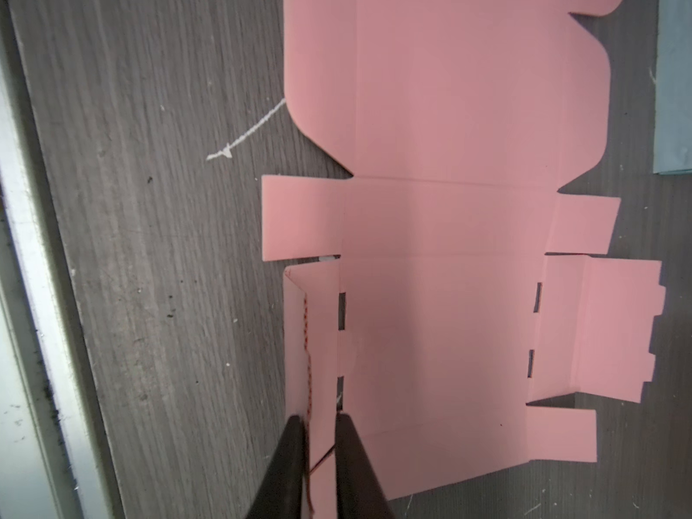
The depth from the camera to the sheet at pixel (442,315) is 18.8 cm.
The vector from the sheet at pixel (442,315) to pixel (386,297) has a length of 4.2 cm.
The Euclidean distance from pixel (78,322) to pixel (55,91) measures 9.0 cm.
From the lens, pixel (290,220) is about 14.2 cm away.
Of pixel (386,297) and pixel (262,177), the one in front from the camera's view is pixel (262,177).
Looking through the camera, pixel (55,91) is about 10.8 cm away.
